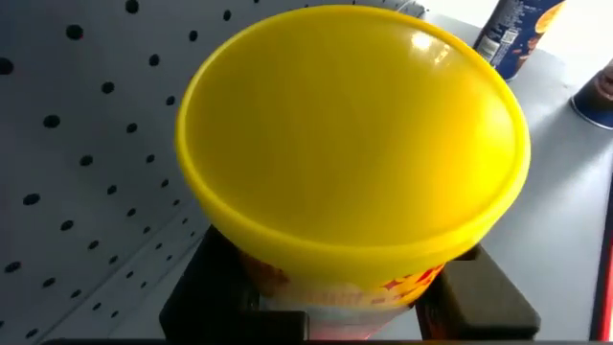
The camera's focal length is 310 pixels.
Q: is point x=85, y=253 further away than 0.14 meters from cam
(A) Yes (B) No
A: A
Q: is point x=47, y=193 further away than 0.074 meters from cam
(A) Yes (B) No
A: A
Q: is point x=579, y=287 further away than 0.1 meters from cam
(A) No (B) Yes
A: B
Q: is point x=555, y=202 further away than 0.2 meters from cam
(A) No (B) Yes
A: B
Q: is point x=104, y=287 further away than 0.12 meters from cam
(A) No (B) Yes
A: B
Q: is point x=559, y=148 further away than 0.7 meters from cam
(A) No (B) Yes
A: A
